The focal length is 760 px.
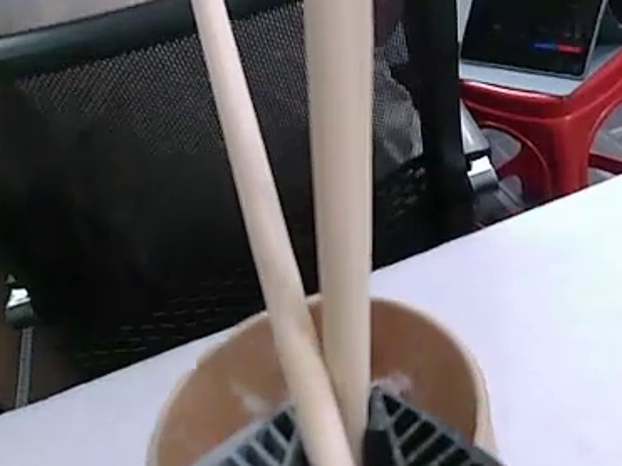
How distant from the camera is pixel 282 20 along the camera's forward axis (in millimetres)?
580

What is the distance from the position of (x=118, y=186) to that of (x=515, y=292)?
1.197 ft

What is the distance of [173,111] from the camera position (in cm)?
62.0

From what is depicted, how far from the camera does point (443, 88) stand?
652 mm

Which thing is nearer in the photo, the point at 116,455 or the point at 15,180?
the point at 116,455

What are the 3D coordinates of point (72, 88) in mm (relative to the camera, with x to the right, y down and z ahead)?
(-174, -106, 586)

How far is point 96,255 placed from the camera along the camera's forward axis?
71.8 cm

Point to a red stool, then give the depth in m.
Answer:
(560, 111), 1.238 m

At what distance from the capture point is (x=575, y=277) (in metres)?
0.447

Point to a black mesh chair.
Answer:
(148,111)

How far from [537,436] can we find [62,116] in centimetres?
42.6

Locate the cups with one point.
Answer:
(217,396)

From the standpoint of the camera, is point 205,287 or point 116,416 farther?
point 205,287

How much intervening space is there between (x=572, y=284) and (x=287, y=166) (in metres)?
0.296

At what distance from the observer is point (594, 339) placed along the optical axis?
40.7 centimetres

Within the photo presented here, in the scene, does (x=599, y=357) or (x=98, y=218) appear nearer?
(x=599, y=357)

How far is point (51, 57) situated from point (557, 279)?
1.212 feet

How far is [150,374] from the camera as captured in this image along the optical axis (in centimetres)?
51.4

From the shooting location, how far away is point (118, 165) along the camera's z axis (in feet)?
2.128

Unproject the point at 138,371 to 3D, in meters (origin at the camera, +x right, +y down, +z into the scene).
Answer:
(-0.116, 0.093, 0.521)
